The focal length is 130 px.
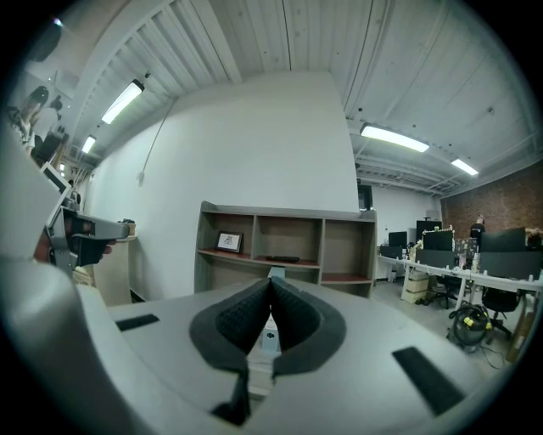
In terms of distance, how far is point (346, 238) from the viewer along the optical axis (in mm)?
613

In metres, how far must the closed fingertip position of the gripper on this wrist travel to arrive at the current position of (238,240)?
0.609

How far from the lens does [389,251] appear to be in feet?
7.655

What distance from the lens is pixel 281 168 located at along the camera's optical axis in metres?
0.743

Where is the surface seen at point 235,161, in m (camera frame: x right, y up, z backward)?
(-0.239, 0.356, -0.799)

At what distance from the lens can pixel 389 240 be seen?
247.0cm

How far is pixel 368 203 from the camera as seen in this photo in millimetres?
3092

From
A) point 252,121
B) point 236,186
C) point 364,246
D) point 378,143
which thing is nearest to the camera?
point 364,246

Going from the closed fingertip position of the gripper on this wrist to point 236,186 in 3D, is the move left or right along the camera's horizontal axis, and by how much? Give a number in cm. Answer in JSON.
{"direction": "left", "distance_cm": 21.0}

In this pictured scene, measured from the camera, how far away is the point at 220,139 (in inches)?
33.63

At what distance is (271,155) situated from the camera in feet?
2.513

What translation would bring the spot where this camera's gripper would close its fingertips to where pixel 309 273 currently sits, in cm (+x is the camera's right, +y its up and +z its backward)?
(20.2, -24.8, -50.6)

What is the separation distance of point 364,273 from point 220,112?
155.5cm

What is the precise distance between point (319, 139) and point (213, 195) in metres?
0.782

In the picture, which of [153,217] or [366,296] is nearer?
[366,296]

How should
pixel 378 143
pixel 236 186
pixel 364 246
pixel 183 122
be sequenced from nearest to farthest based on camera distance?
pixel 364 246, pixel 236 186, pixel 183 122, pixel 378 143

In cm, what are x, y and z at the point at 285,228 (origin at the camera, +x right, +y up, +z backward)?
(7.5, -6.7, -67.3)

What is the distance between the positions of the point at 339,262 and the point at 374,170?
3302mm

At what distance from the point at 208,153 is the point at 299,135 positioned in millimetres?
666

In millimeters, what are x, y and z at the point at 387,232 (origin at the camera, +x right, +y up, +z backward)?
(3207, -467, -2821)

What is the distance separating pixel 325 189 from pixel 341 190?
96 millimetres

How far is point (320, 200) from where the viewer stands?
0.681m

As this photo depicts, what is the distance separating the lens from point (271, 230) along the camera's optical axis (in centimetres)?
68.2

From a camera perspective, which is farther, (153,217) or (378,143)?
(378,143)

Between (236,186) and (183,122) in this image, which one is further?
(183,122)

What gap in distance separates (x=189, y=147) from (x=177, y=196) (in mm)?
436

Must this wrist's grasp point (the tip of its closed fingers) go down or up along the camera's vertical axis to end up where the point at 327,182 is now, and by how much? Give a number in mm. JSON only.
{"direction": "up", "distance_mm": 244}
